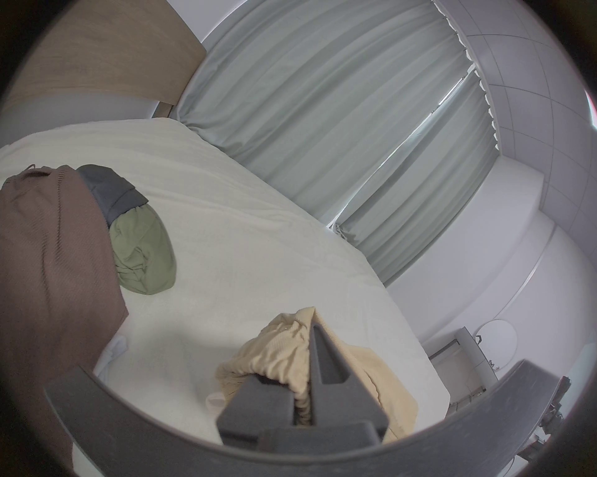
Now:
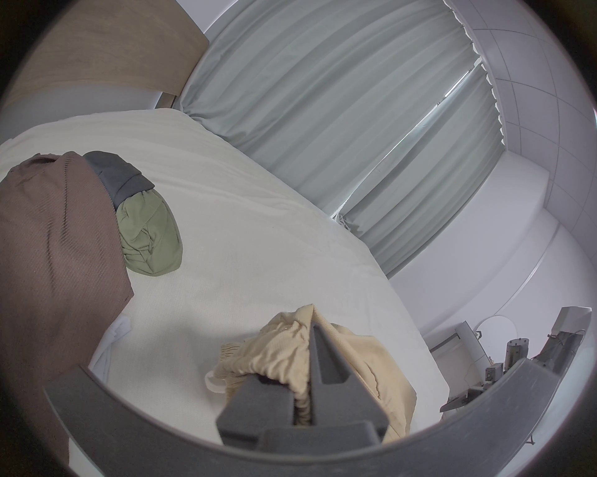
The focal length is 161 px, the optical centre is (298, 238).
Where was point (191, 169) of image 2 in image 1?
[187, 181]
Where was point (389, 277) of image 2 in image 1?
[386, 285]
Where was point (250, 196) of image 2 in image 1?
[246, 208]
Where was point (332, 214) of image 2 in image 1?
[328, 224]
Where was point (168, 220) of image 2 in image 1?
[162, 237]
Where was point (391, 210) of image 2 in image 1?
[388, 218]
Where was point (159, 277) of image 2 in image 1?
[153, 295]
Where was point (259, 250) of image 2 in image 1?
[254, 265]
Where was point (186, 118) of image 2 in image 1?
[182, 128]
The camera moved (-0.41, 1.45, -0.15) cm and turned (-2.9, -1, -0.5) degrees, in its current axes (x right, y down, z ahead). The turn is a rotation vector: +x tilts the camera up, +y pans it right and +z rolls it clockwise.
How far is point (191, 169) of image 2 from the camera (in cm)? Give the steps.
Same point in image 1: (187, 181)
Lens distortion: too large to triangulate
Depth ≈ 39.7 cm
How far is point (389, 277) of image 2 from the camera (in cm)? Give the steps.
Same point in image 1: (386, 285)
Lens distortion: too large to triangulate
Depth ≈ 198.2 cm
